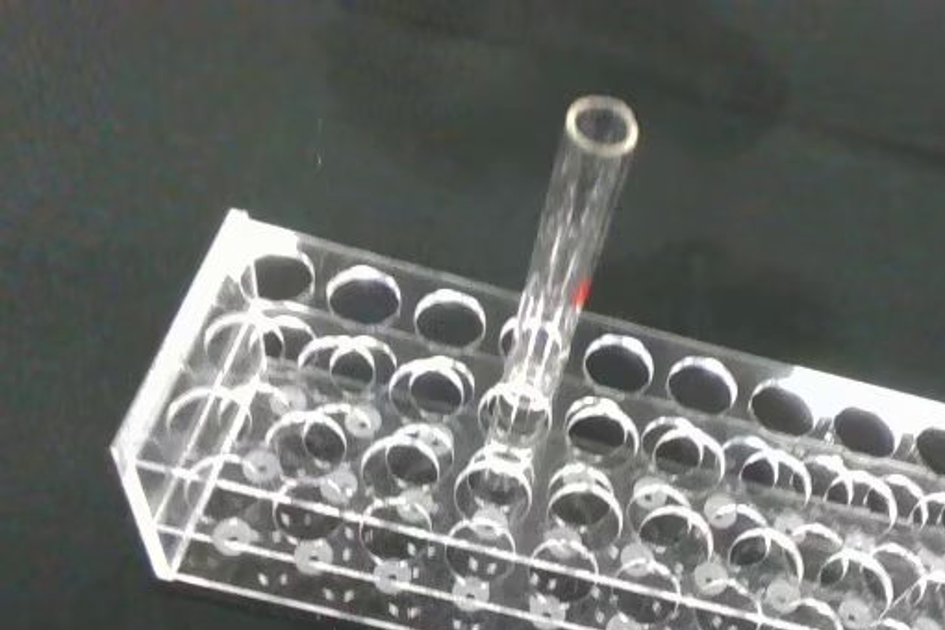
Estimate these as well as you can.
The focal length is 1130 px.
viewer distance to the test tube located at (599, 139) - 249 millimetres
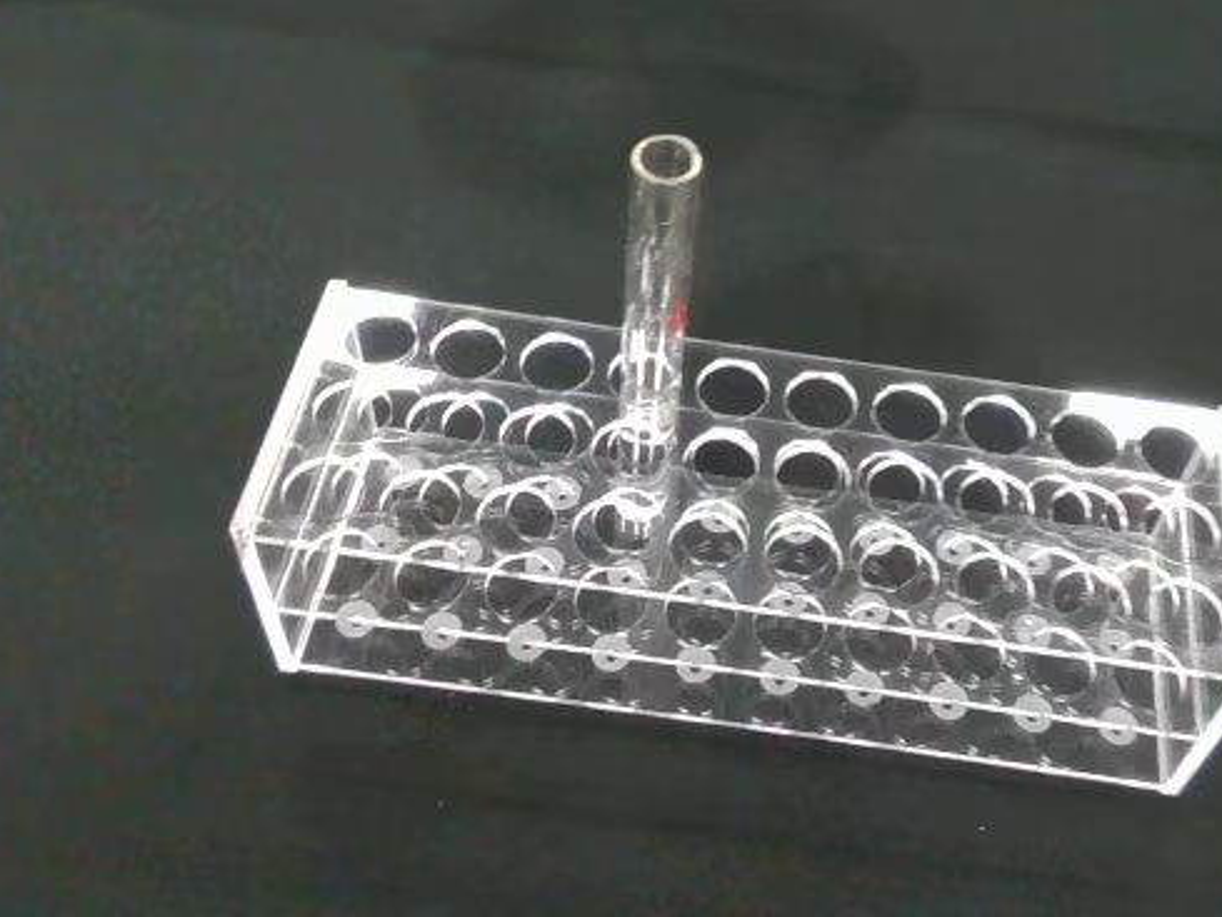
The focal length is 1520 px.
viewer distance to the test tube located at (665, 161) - 353 millimetres
